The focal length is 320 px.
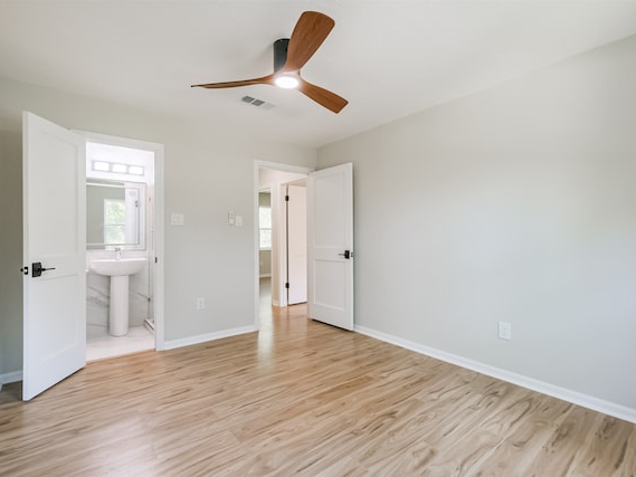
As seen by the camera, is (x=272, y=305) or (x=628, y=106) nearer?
(x=628, y=106)

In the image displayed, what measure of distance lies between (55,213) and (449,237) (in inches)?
128

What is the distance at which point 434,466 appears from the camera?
159cm

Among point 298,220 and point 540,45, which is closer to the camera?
point 540,45

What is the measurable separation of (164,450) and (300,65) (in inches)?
89.0

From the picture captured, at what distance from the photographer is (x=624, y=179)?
1.97 meters

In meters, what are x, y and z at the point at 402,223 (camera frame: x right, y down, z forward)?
(0.89, -0.15, 3.31)

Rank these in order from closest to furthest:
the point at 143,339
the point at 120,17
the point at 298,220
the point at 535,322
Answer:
the point at 120,17 → the point at 535,322 → the point at 143,339 → the point at 298,220

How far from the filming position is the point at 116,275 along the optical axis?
12.2ft

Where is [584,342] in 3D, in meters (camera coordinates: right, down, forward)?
(1.82, 0.71, 2.13)

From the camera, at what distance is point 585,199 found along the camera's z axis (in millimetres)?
2117

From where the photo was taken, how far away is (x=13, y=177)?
8.31 ft

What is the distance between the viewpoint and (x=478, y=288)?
2.69m

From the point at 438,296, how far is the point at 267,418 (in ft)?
6.08

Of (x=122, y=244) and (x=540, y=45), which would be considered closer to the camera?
(x=540, y=45)

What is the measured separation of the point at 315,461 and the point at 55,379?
7.11 feet

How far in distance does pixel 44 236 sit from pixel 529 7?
11.3 feet

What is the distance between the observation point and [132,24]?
187 cm

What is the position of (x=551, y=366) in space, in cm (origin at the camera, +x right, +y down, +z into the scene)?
(170, 94, 227)

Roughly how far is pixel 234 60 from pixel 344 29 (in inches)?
32.7

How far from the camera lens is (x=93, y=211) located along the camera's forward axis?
13.0 feet

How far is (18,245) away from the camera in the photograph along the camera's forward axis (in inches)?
101

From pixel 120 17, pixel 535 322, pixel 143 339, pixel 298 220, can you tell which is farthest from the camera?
pixel 298 220
